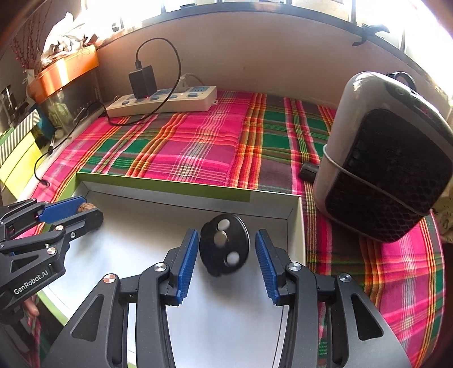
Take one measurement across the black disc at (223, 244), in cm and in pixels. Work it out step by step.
Real span ≈ 4.1 cm
Opposite edges: (216, 216), (231, 273)
Span in the image = √((231 − 216)² + (273 − 216)²) = 59 px
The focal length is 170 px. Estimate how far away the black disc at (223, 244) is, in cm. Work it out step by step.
Depth = focal length × real span ÷ span in the image = 170 × 4.1 ÷ 59 = 11.8 cm
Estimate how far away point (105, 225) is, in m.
0.15
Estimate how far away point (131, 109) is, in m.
0.30
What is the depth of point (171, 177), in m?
0.19
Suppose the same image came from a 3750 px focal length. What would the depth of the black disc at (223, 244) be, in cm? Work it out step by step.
Depth = focal length × real span ÷ span in the image = 3750 × 4.1 ÷ 59 = 260.6 cm
